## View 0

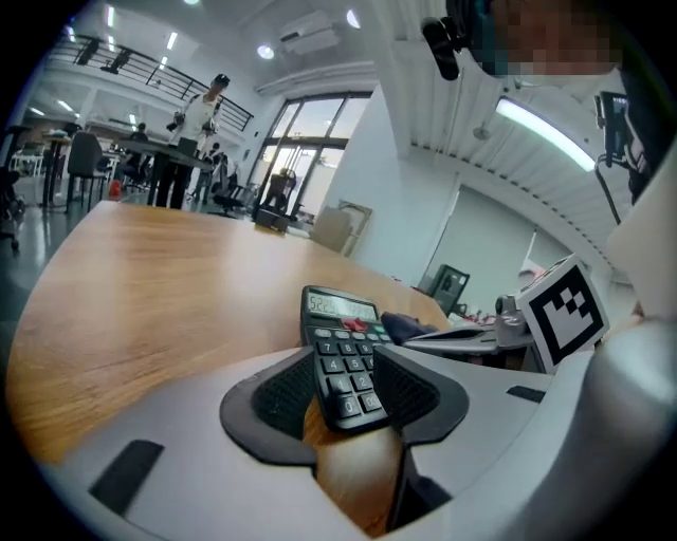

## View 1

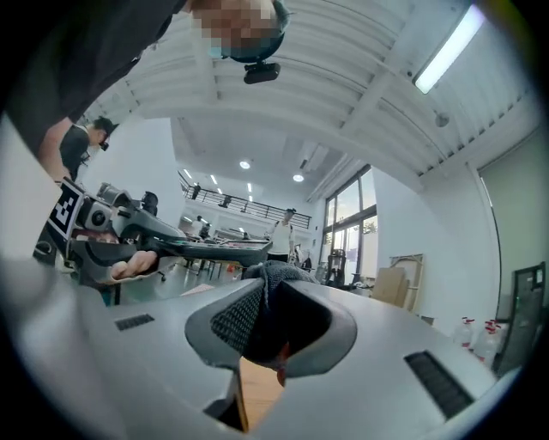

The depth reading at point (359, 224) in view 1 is 3.64 metres.
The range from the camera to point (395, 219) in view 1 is 2.16 metres.
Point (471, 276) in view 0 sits 2.38 metres from the camera.
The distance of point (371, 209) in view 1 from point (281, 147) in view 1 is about 4.07 metres.
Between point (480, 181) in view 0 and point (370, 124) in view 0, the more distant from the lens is point (370, 124) in view 0.
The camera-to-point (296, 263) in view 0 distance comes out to 0.43 metres.
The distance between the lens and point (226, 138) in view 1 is 4.96 metres.
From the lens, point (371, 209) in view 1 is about 3.28 metres away.
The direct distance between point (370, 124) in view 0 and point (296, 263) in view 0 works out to 3.77 metres.
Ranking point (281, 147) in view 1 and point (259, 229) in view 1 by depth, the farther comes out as point (259, 229) in view 1.
